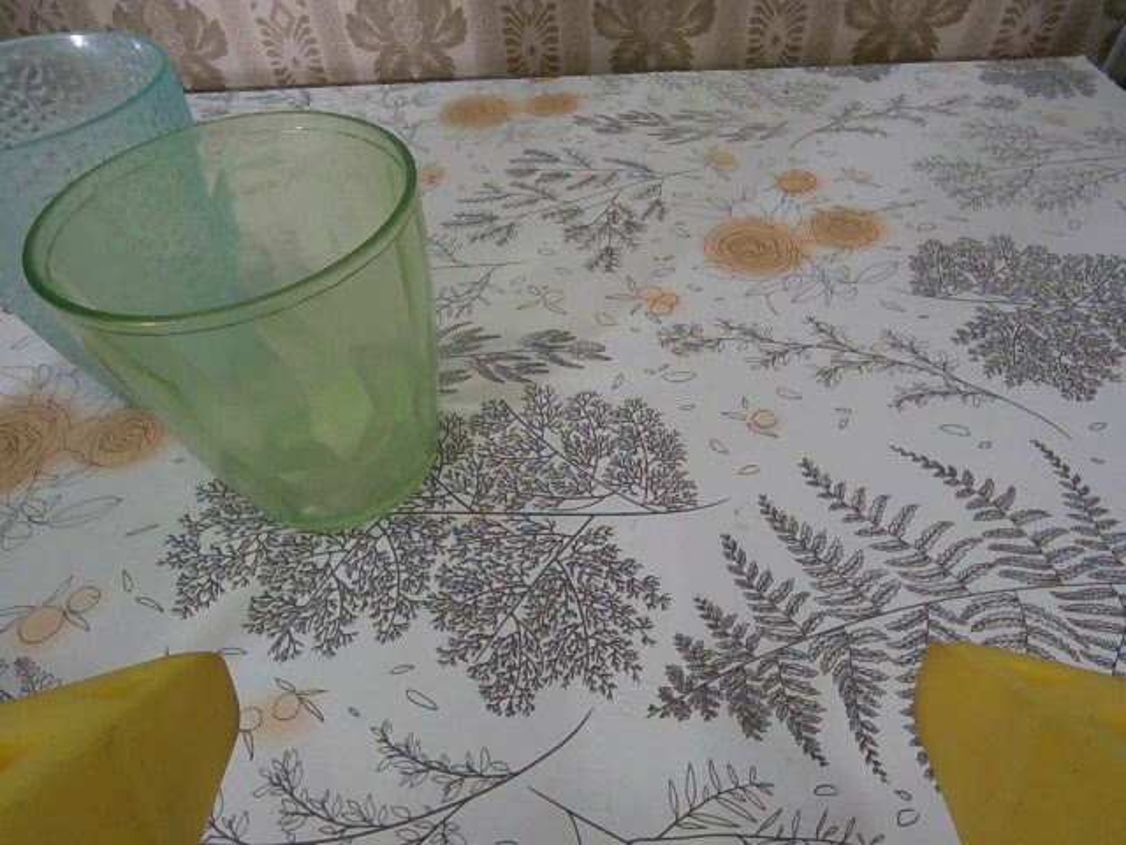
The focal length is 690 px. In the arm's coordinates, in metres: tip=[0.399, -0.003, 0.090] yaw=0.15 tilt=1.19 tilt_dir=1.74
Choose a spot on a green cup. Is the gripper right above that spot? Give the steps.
Green cup: at (248, 308)
Going straight down, the gripper lands at: (592, 822)
Offset right in the picture ≈ -0.059 m
Offset up in the picture ≈ 0.066 m
Picture right, in the arm's axes = (cos(yaw), sin(yaw)) = (cos(0.15), sin(0.15)) = (0.989, 0.149)
Picture up, in the arm's axes = (-sin(yaw), cos(yaw)) = (-0.149, 0.989)
Move = offset right · picture right + offset up · picture up = -0.059 · (0.989, 0.149) + 0.066 · (-0.149, 0.989) = (-0.068, 0.056) m
New position = tip + move = (0.399, -0.003) + (-0.068, 0.056) = (0.331, 0.053) m
Length of the move = √((-0.068)² + 0.056²) = 0.088 m
Lined up (within 0.02 m)? 0.088 ≥ 0.02, so no
